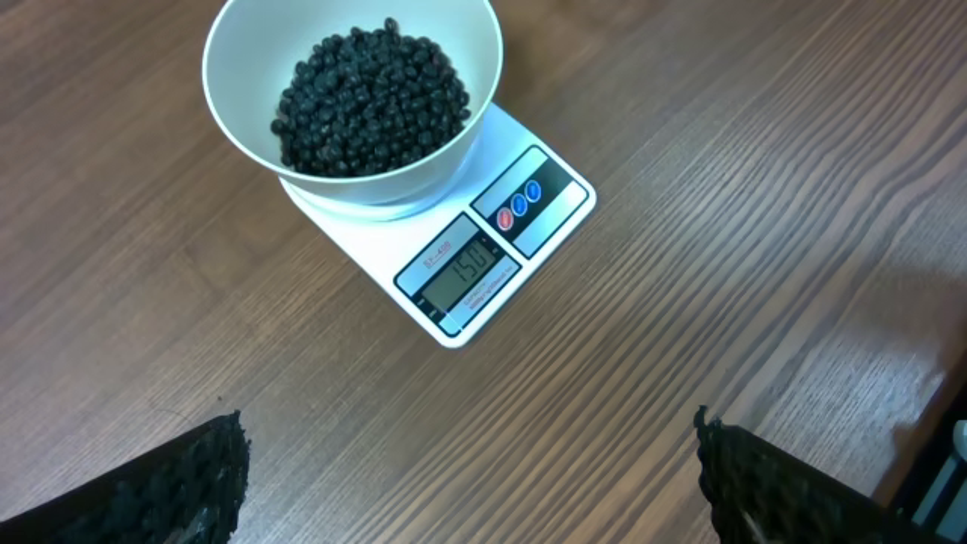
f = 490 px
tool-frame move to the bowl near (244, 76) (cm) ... left: 15, then up: 5, then forward: 25
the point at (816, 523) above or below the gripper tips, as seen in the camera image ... below
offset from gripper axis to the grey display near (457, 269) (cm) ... left: 2, then down: 7
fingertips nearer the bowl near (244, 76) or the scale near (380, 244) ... scale
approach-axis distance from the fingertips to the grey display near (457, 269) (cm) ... 22
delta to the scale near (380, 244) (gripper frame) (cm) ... left: 7, then down: 5, then forward: 23
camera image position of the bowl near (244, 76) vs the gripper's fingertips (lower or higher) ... higher
